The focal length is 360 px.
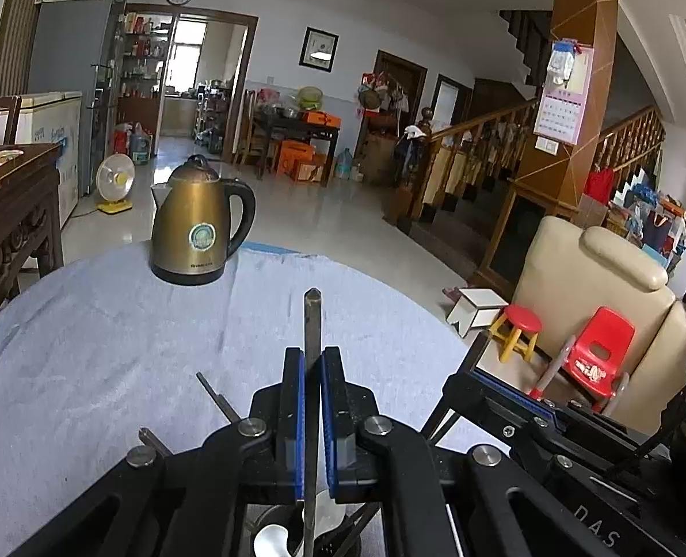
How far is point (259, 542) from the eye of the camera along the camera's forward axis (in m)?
0.184

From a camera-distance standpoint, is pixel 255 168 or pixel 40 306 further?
pixel 255 168

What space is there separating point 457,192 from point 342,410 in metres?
3.781

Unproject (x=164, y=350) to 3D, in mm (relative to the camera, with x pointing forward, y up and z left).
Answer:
(460, -108, 257)

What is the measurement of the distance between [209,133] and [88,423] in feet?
16.224

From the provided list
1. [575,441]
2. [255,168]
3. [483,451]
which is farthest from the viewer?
[255,168]

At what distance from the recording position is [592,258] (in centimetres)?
152.5

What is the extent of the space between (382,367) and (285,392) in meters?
0.493

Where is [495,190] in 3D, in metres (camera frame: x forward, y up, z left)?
(3.456, 0.914, -1.646)

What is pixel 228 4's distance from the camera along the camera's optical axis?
327.8cm

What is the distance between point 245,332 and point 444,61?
6014mm

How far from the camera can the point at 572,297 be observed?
164.1 cm

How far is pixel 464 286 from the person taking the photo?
257.9 centimetres

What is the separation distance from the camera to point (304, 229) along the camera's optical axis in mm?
2795

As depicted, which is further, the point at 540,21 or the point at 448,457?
the point at 540,21

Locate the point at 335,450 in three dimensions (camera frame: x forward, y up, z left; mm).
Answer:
(75, -40, 1)

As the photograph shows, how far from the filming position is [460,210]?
3.396 metres

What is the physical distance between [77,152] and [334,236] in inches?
83.84

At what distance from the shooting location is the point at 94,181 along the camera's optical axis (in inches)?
94.24

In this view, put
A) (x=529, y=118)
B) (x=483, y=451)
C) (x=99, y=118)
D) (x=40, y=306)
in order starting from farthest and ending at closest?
1. (x=529, y=118)
2. (x=99, y=118)
3. (x=40, y=306)
4. (x=483, y=451)

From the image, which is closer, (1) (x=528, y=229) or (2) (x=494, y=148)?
(1) (x=528, y=229)

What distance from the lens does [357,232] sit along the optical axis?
10.116 feet

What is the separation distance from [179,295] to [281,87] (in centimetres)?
445.2
